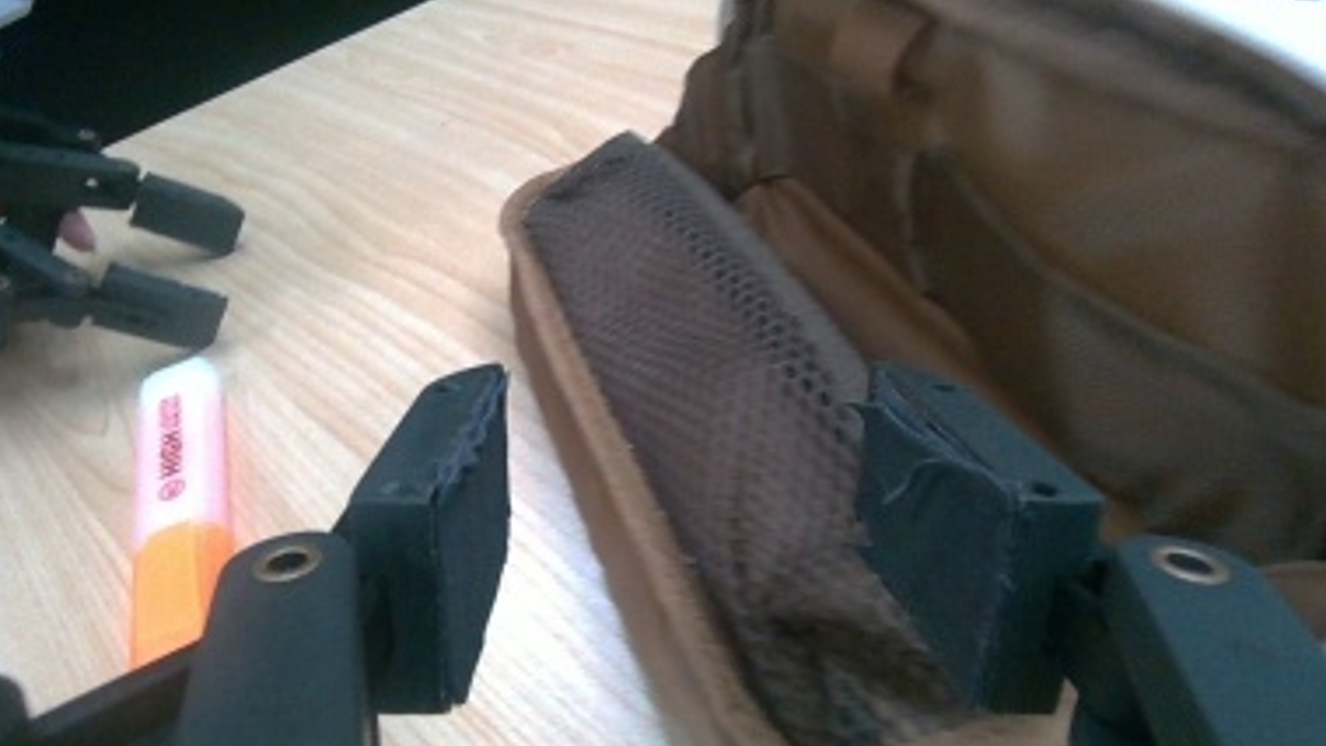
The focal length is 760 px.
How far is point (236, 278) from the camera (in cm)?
32.6
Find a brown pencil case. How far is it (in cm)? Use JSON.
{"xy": [984, 180], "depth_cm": 16.8}
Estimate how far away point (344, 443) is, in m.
0.244
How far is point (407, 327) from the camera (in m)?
0.281
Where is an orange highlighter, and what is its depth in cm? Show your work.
Location: (183, 523)
Edges: (138, 512), (226, 514)
Apparent size = √((226 - 138)² + (514 - 512)²) = 88 px
True size ≈ 2.5 cm
Distance from the camera = focal length · true size / apparent size = 760 · 2.5 / 88 = 21.6 cm
